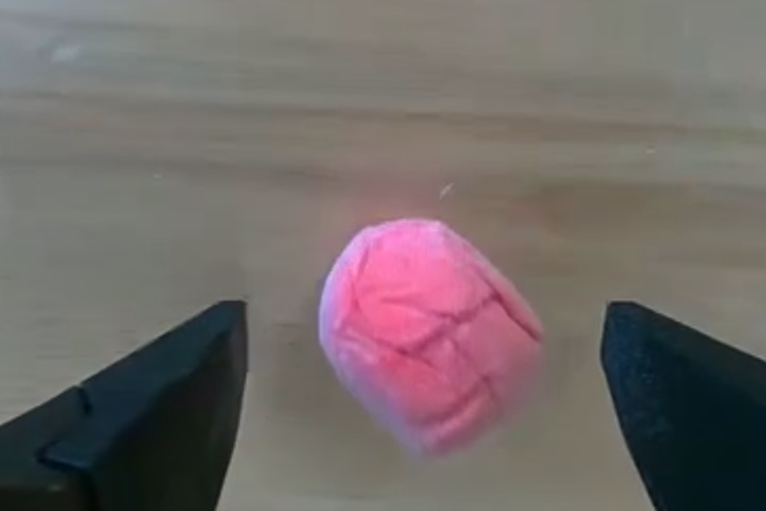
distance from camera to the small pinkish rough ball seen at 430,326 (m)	0.09
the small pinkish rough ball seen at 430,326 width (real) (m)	0.03
